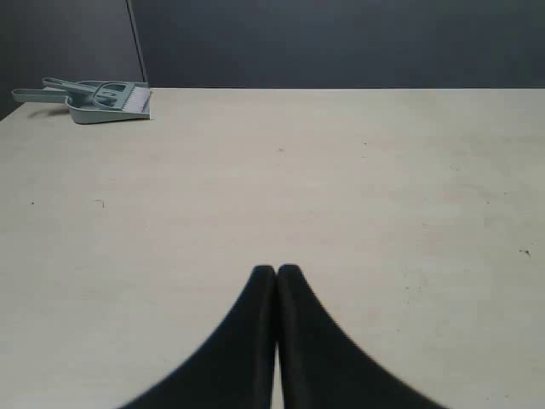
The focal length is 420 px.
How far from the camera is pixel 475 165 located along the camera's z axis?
47.1 centimetres

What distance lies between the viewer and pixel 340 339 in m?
0.079

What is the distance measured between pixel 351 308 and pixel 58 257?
0.248 m

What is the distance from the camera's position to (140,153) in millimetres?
503

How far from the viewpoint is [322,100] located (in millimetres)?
623

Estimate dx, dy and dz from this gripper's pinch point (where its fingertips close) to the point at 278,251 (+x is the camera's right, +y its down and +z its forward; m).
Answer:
(0.005, 0.025, 0.243)

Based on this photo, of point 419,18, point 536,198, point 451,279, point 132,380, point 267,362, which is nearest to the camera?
point 267,362

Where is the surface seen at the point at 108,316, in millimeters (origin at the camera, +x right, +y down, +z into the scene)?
(-119, 96, 311)

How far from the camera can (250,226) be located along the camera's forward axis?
392mm

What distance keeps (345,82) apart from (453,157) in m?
0.422

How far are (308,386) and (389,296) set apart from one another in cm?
27.8

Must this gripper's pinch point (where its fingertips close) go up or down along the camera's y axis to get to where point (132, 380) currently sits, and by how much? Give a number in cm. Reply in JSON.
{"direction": "down", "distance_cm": 9.2}

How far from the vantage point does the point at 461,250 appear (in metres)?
0.363

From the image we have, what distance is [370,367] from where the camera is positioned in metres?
0.069

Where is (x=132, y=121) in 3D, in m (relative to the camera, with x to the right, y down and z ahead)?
(-0.189, -0.088, 0.577)

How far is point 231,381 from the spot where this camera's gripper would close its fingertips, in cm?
5.5

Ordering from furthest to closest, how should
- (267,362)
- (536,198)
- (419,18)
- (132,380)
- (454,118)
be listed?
(419,18)
(454,118)
(536,198)
(132,380)
(267,362)

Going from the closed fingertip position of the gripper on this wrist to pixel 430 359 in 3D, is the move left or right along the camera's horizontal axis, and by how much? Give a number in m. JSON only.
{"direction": "right", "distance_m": 0.104}

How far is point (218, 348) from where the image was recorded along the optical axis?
0.250ft

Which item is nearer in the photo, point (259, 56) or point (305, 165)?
point (305, 165)

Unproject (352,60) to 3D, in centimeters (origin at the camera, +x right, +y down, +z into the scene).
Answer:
(16.3, -25.1, 84.1)

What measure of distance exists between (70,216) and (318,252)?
0.791 feet

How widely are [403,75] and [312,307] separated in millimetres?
846

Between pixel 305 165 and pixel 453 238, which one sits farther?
pixel 305 165

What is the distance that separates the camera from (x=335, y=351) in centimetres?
7.4

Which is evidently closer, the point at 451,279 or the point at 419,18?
the point at 451,279

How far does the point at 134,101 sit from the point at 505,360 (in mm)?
527
